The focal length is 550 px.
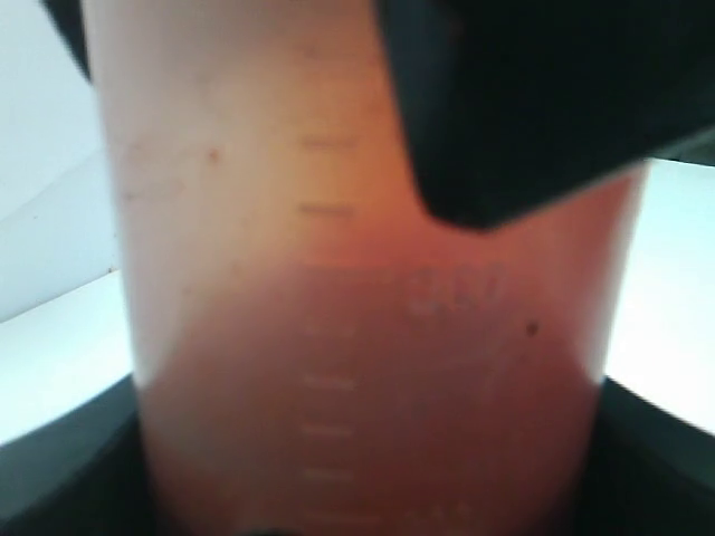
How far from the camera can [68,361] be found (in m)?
0.401

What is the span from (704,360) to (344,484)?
35.8cm

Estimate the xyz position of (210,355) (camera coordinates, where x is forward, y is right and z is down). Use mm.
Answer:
(71, -19, 14)

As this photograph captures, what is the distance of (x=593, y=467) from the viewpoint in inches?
3.39

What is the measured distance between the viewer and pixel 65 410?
13.92 inches

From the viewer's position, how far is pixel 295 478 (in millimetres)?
74

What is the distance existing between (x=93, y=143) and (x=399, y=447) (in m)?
0.464

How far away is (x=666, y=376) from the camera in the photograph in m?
0.340

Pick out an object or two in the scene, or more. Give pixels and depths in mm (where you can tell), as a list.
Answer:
- bottle (336, 336)
- dark red sauce (369, 437): 71 mm

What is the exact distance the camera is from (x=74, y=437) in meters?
0.077

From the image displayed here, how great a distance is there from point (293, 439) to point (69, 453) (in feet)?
0.097

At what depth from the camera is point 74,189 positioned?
1.520 feet

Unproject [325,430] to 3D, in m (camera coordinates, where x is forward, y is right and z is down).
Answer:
(0.071, -0.004, 0.024)

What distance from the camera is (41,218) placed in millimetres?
451

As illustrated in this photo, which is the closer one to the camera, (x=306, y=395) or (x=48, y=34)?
(x=306, y=395)

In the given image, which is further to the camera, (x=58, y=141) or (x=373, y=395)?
(x=58, y=141)

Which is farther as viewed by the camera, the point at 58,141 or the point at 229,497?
the point at 58,141

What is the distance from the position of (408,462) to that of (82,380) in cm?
37.0
